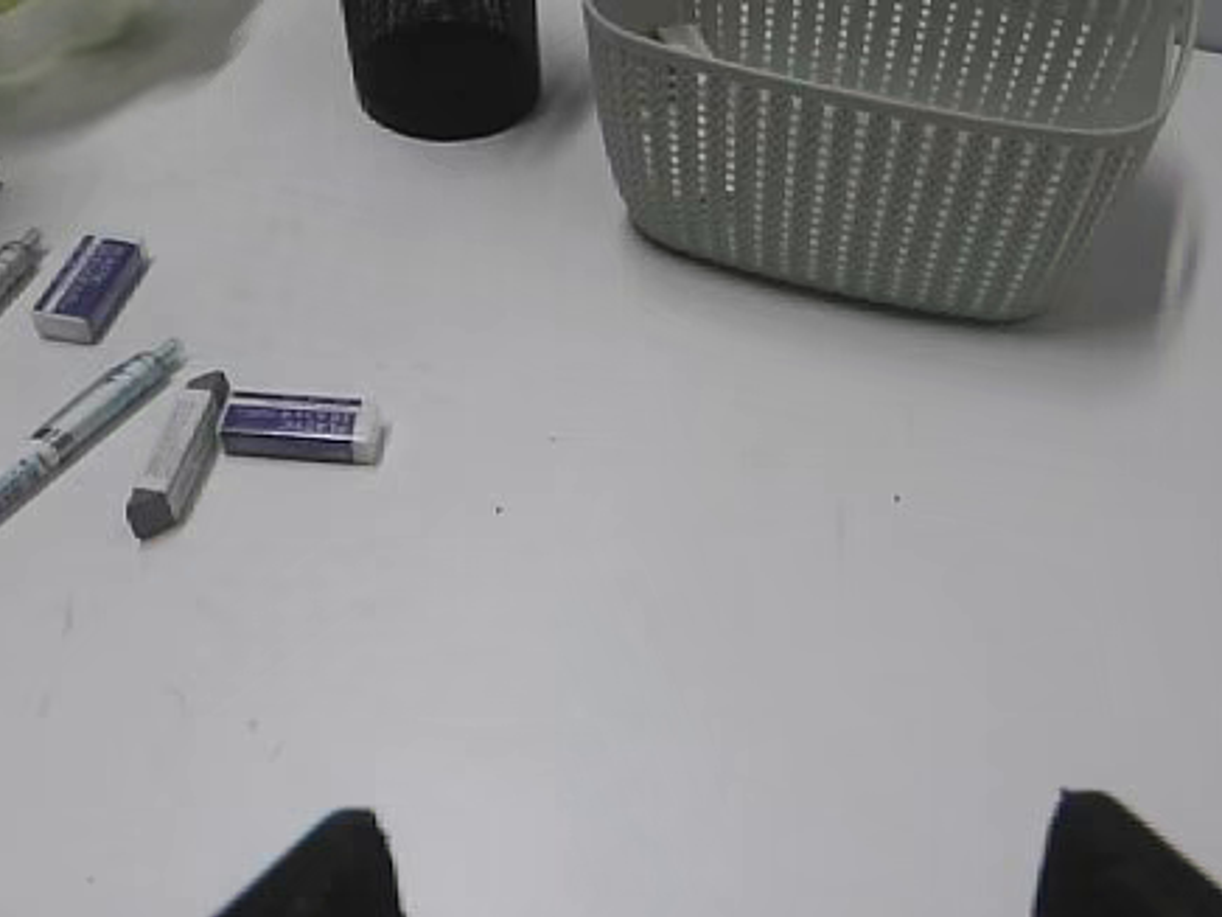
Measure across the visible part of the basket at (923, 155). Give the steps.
Real size ≈ 18.7 cm
Edge pixels: (609, 159), (1142, 159)
Apparent size = 1142 − 609 = 533 px
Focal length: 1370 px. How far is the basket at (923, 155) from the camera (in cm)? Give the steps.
Distance from the camera = focal length × real size / apparent size = 1370 × 18.7 / 533 = 48.1 cm
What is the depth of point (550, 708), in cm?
39.8
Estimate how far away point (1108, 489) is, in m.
0.465
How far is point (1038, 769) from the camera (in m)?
0.394
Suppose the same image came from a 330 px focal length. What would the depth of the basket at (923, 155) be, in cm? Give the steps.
Distance from the camera = focal length × real size / apparent size = 330 × 18.7 / 533 = 11.6 cm
